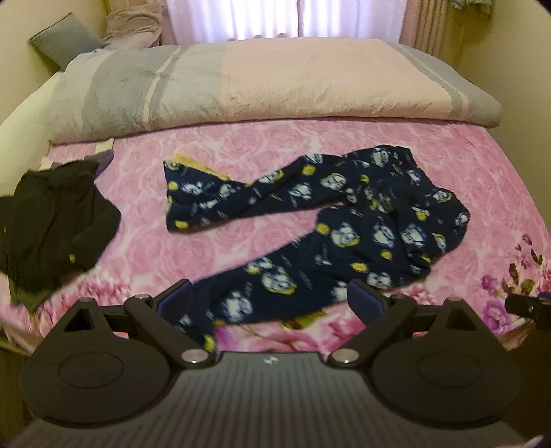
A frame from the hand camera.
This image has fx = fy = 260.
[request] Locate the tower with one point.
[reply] not visible
